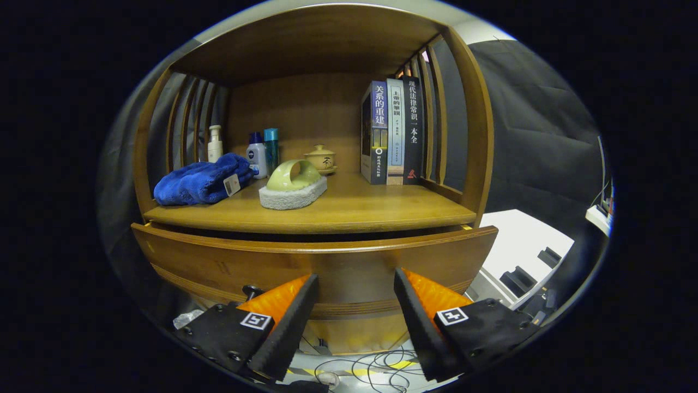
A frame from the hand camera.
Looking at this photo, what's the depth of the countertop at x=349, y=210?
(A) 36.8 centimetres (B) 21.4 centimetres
B
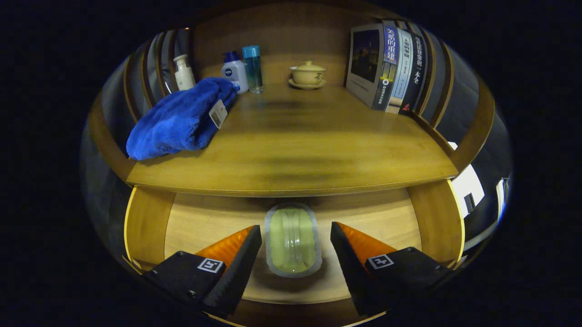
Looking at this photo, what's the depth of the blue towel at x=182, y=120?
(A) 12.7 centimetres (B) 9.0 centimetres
A
